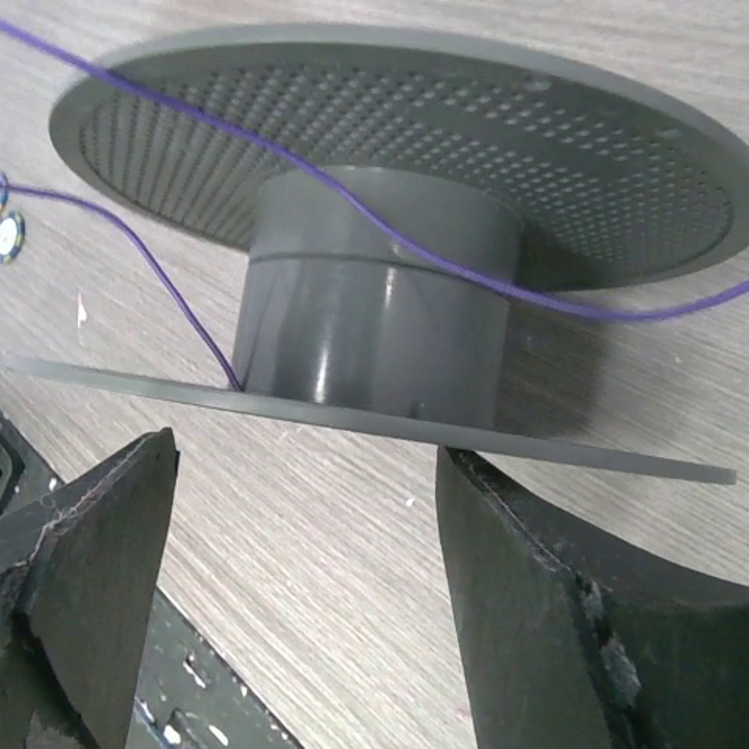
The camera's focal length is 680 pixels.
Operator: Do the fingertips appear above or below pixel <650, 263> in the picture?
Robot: below
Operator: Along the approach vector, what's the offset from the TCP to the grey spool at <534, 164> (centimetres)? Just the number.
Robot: 4.3
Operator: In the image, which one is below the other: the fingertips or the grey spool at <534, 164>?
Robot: the fingertips
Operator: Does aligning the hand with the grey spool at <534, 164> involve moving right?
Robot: yes
